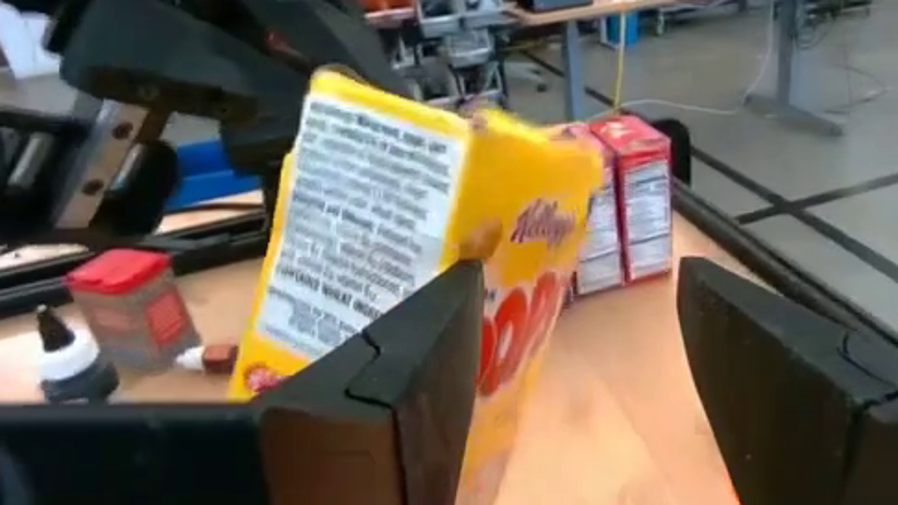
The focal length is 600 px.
**Question:** With pixel x growing to the right, is the small spice jar at (121, 285)'s x-coordinate smaller or larger than the gripper's in the camera image?
**Answer:** Smaller.

**Question:** If each half of the frame held a separate inventory, which half's inventory, right or left, would contain the small spice jar at (121, 285)?
**Answer:** Left.

